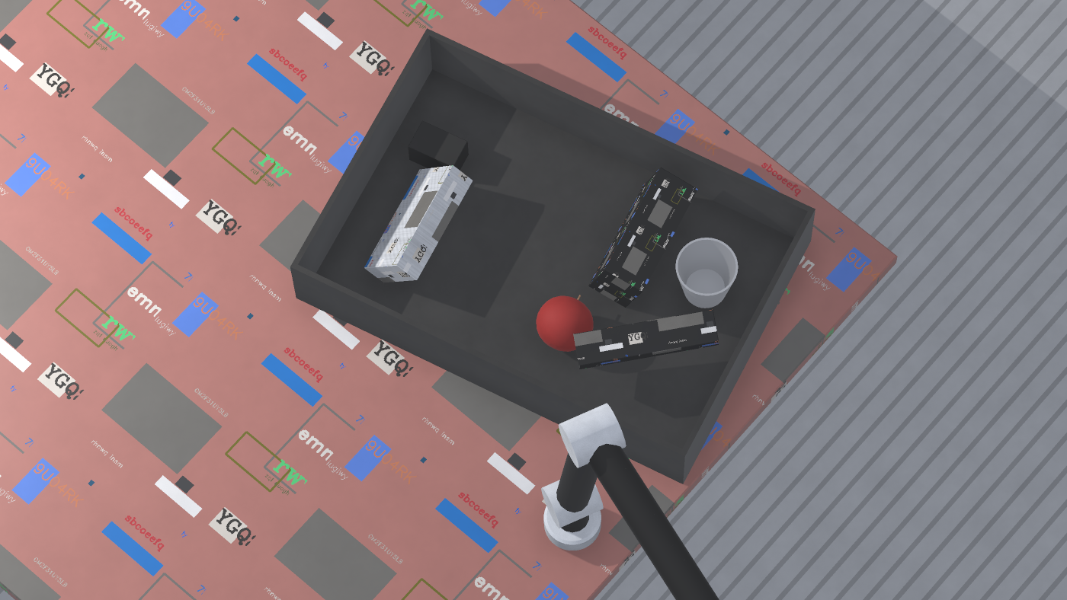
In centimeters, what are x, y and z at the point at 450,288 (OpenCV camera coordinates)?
(-11.6, -1.5, 554.7)

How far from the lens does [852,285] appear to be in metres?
5.54

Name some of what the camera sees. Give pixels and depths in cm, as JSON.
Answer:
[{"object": "box", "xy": [418, 224], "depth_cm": 547.9}]

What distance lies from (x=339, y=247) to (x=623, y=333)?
0.44m

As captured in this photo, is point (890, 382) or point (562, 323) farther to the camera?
point (890, 382)

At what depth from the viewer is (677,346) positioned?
17.738 feet

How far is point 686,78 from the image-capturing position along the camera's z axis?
20.830 ft

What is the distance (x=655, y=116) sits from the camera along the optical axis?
5.64 m

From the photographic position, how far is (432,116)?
5640mm

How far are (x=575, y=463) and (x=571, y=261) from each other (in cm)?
70.8

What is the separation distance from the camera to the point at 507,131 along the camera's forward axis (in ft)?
18.47

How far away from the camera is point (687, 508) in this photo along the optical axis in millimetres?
6096

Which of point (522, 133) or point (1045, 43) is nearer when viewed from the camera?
point (522, 133)

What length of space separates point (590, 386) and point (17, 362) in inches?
31.18

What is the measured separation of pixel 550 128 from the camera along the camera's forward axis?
221.70 inches

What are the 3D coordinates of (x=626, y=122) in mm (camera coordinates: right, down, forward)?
(129, -245, 5506)

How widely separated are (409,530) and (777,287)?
601 mm

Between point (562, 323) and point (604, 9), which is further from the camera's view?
point (604, 9)
